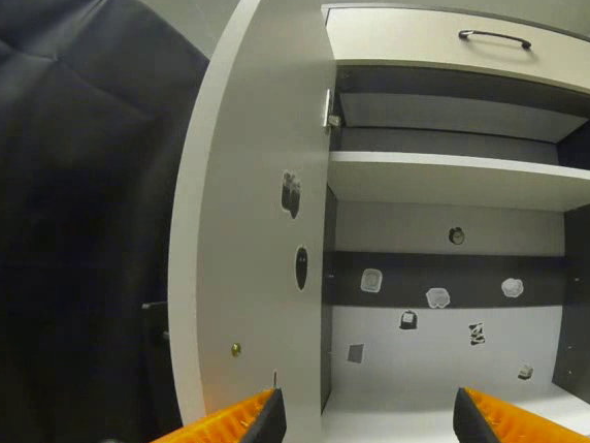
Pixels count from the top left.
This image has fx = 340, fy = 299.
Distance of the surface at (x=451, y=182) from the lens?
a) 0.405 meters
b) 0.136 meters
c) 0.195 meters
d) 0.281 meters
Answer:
a)
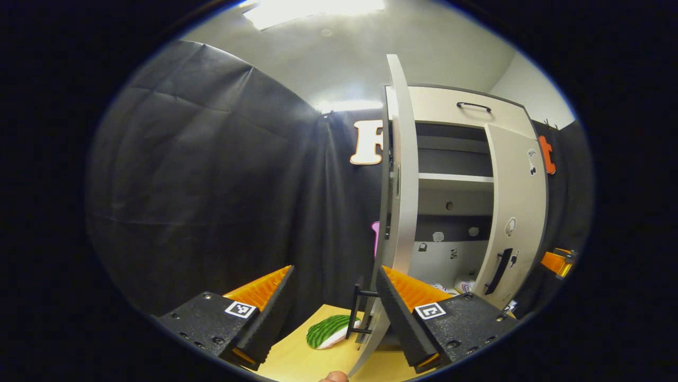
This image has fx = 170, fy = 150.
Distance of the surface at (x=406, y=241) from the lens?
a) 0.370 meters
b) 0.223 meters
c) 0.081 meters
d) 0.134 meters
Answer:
d)
